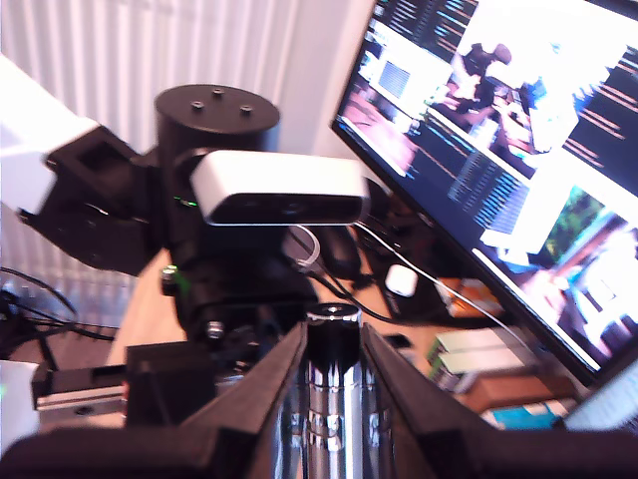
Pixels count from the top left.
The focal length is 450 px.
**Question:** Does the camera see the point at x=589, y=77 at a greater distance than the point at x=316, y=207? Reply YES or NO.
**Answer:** YES.

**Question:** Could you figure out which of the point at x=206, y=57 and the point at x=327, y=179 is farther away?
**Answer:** The point at x=206, y=57, by depth.

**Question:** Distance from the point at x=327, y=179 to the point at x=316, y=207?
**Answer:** About 1.3 cm apart.

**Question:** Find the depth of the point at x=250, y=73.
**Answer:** Roughly 102.1 cm from the viewpoint.

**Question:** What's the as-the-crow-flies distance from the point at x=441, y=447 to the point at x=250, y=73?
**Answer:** Roughly 105.4 cm in a straight line.

